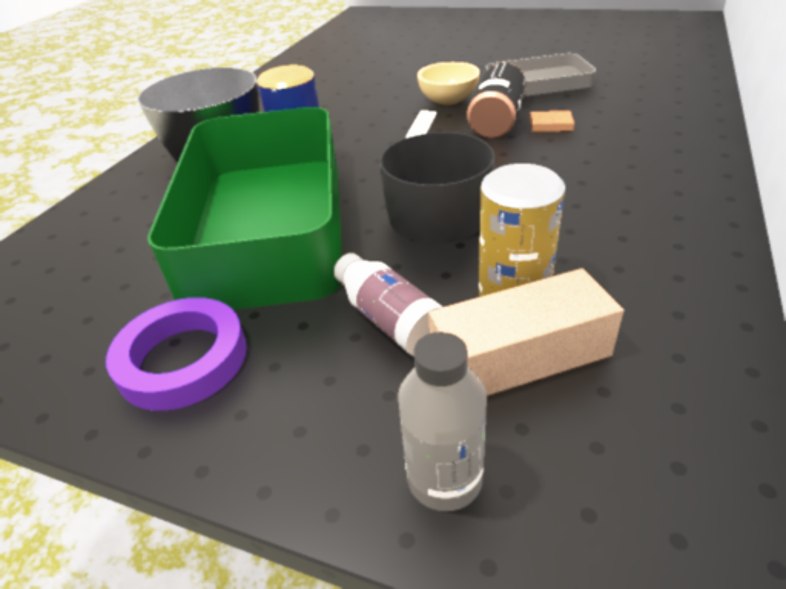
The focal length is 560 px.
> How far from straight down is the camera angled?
49 deg
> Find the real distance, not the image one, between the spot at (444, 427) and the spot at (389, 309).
170 millimetres
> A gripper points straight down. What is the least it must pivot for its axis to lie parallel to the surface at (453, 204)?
2 deg
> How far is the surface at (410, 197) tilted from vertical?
1 deg
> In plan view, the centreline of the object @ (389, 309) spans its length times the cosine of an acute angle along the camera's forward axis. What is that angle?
34 deg
